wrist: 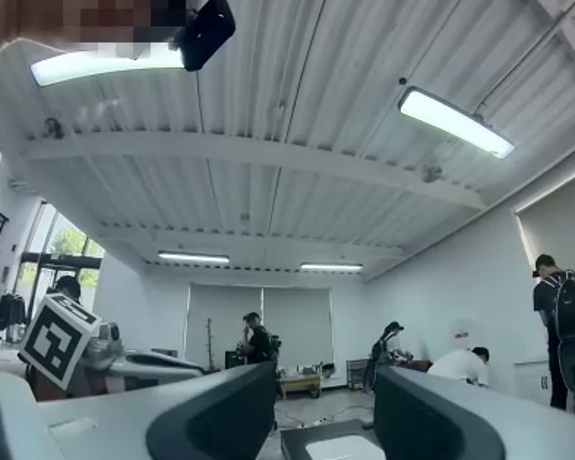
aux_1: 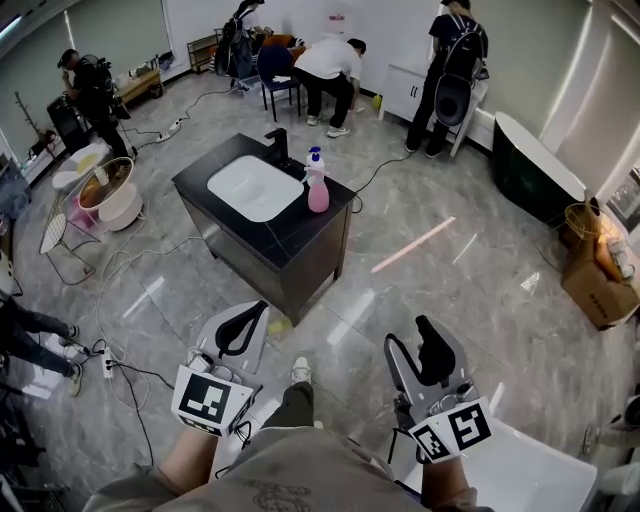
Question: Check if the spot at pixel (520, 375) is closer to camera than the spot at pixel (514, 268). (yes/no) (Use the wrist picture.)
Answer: Yes.

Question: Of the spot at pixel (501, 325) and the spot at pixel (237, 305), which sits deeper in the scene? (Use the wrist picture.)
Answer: The spot at pixel (237, 305).

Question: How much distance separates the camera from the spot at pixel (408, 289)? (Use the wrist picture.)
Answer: 3.72 meters.

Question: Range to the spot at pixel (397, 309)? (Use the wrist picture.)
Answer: 3.95 meters.

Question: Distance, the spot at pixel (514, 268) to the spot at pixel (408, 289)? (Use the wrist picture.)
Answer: 2.08 meters.

